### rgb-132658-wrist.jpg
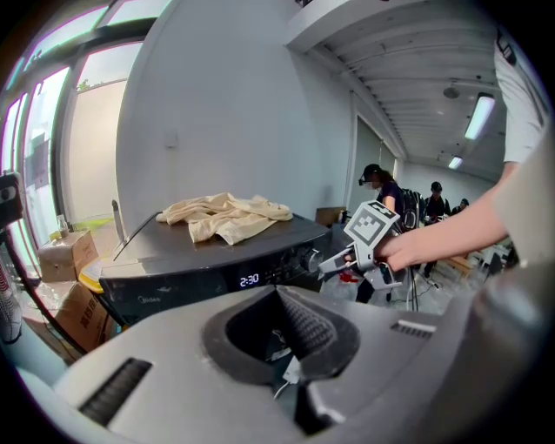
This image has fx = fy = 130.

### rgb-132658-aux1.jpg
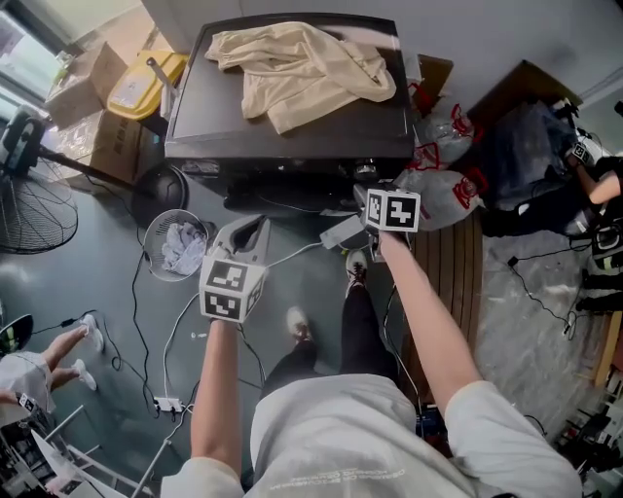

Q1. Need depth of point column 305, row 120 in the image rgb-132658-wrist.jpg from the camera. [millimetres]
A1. 1021 mm

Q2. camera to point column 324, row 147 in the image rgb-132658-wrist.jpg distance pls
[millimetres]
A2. 1238 mm

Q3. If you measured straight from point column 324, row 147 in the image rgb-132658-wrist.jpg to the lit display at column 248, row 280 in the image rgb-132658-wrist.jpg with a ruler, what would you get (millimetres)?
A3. 1455 mm

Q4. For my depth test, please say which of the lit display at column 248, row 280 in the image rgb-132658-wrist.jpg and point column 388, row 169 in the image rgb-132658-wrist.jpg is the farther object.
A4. point column 388, row 169 in the image rgb-132658-wrist.jpg

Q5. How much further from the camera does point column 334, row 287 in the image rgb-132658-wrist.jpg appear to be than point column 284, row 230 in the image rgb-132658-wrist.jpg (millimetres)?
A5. 375 mm

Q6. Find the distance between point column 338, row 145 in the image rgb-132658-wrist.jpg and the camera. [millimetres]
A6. 1358 mm

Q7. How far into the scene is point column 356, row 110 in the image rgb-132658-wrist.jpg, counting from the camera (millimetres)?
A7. 1367 mm

